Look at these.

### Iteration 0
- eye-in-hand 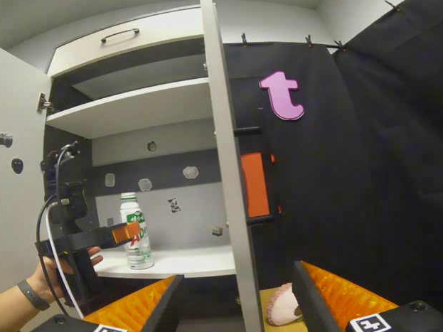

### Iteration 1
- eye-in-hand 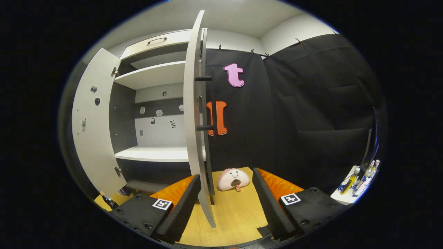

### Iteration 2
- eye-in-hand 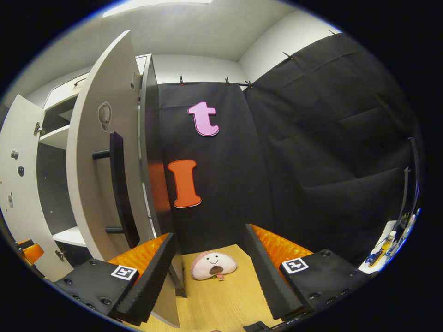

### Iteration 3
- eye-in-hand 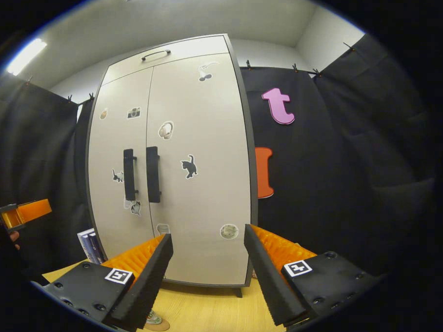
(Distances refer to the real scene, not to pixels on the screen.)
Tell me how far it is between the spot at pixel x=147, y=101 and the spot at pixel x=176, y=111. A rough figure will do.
approx. 4 in
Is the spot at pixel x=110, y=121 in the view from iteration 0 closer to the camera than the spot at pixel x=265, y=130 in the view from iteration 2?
yes
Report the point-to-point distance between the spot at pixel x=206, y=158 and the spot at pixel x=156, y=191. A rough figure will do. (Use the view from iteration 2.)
approx. 20 in
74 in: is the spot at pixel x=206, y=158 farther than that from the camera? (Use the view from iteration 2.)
no
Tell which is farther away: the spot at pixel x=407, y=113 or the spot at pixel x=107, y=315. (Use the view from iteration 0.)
the spot at pixel x=407, y=113
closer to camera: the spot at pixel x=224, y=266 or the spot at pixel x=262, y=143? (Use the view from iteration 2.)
the spot at pixel x=224, y=266
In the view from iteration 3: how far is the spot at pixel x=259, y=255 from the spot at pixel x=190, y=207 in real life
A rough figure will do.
approx. 11 in
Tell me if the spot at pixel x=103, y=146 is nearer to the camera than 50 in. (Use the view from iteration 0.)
yes
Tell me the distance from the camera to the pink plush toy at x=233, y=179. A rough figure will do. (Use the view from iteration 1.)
approx. 26 in
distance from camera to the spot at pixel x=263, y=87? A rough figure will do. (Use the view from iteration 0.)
approx. 39 in
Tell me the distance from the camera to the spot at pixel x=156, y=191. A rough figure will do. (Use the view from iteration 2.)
approx. 16 in
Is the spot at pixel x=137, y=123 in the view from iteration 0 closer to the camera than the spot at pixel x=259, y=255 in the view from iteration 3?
no
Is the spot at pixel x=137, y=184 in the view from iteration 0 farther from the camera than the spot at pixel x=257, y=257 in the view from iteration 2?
yes
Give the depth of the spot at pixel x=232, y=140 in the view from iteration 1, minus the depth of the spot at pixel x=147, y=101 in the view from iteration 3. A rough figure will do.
23 in
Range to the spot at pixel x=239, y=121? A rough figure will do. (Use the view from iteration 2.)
approx. 39 in
